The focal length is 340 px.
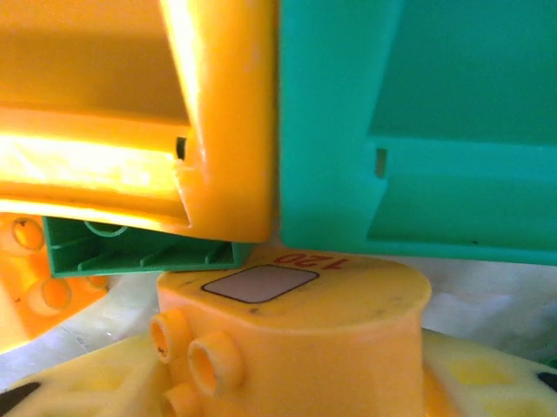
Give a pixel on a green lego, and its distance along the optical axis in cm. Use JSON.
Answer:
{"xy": [130, 250], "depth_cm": 9.3}

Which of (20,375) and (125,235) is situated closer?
(125,235)

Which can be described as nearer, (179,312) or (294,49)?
(294,49)

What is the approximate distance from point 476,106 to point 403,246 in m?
0.049

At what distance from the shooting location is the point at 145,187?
0.061 m

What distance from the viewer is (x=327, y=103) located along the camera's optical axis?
1.49 inches

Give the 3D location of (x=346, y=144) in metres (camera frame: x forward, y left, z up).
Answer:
(0.043, -0.008, 0.008)

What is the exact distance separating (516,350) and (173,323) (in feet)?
0.323

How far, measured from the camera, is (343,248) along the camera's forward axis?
6.4cm

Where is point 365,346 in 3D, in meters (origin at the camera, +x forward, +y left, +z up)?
(0.052, -0.013, -0.021)

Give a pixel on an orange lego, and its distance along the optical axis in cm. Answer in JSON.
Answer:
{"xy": [24, 278], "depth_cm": 8.1}

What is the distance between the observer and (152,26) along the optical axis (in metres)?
0.093

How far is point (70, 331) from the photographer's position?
0.362 feet

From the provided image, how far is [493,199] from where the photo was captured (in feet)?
0.177

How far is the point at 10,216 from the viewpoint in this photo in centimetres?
8.0

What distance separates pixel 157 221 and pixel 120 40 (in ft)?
0.200

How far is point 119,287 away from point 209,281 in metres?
0.048

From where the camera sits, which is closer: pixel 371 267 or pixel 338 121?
pixel 338 121

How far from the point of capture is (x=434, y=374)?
63mm

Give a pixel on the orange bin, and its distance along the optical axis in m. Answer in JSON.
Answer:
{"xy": [218, 130], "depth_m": 0.045}

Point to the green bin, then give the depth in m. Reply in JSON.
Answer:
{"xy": [418, 130], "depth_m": 0.048}
